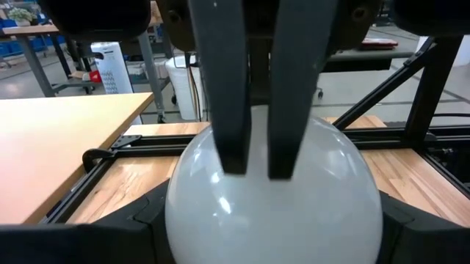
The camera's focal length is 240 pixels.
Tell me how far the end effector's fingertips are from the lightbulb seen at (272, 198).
It measures 4.7 centimetres.
